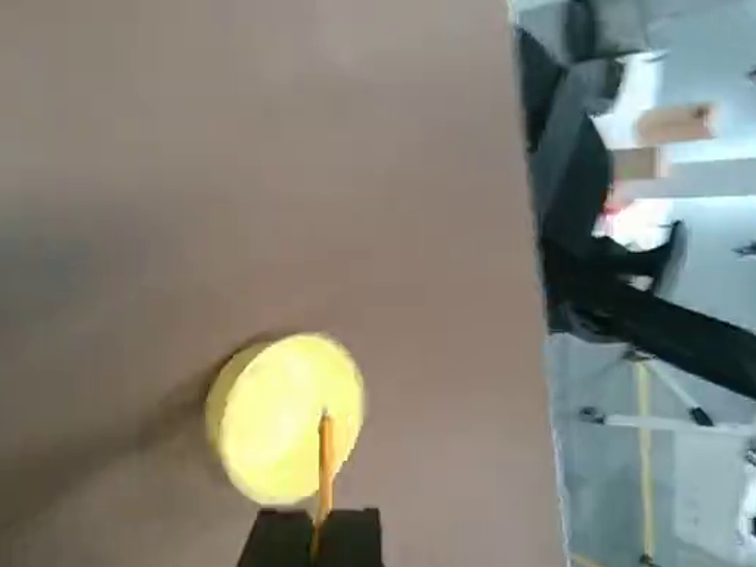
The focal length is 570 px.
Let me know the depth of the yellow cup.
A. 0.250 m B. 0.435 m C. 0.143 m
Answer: B
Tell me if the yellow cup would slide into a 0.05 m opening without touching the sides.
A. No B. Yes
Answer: A
